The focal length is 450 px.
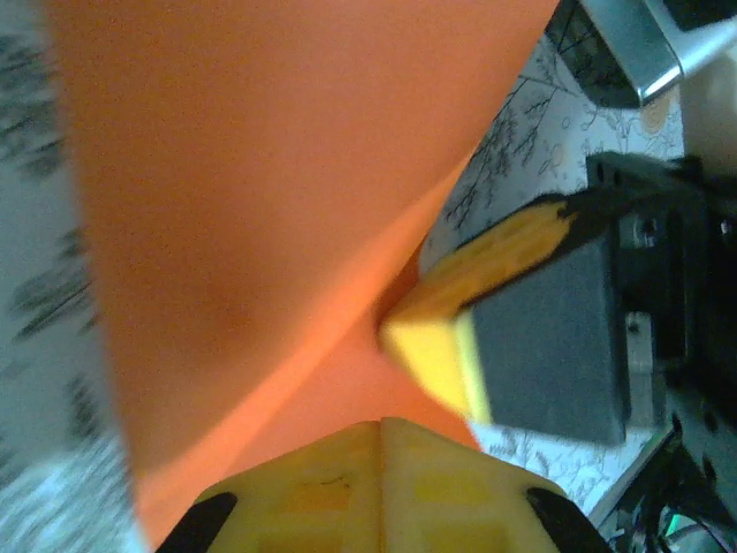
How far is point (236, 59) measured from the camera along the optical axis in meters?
0.099

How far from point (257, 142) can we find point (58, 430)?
7.5 cm

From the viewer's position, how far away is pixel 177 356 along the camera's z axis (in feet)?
0.340

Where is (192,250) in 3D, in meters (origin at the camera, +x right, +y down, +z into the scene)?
(-0.041, -0.006, 0.101)

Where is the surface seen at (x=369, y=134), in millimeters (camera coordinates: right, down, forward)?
(-1, -39, 124)

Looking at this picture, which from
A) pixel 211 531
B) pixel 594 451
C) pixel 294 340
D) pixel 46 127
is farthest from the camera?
pixel 594 451

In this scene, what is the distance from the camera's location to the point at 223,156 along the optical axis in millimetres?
101

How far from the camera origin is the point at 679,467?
0.364 meters

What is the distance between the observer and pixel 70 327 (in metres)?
0.089

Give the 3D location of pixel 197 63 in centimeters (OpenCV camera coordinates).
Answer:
(-3.7, -4.5, 9.4)

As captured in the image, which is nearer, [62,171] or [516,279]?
[62,171]

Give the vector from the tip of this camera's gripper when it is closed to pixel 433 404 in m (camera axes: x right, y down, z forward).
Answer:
(0.021, 0.013, 0.073)

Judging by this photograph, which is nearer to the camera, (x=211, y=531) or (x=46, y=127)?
(x=211, y=531)

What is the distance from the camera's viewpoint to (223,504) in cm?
6.1

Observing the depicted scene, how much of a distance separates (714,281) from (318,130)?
100mm

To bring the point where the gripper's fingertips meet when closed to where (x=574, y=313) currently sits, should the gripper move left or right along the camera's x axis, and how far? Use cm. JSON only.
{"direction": "right", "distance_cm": 4.5}

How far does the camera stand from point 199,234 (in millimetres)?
101

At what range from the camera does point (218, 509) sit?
60 mm

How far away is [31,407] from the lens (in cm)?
8.7

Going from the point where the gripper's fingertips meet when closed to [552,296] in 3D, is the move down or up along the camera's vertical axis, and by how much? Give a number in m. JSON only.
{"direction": "up", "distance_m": 0.030}

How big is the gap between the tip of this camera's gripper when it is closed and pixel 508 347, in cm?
3.9

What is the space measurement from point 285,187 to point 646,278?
0.298 ft

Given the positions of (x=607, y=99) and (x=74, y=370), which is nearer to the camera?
(x=74, y=370)

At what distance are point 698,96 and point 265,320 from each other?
0.397 ft

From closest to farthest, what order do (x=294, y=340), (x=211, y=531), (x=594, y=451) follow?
(x=211, y=531) → (x=294, y=340) → (x=594, y=451)

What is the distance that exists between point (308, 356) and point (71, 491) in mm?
61

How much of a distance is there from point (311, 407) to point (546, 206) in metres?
0.091
